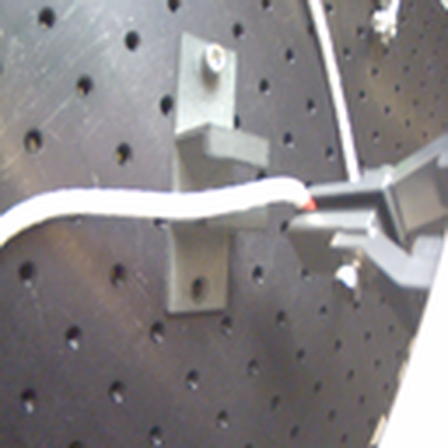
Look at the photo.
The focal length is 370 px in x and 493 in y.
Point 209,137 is 3 cm above the table.
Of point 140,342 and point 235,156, point 140,342 is lower.
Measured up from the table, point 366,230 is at 7 cm.
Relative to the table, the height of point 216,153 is 3 cm.
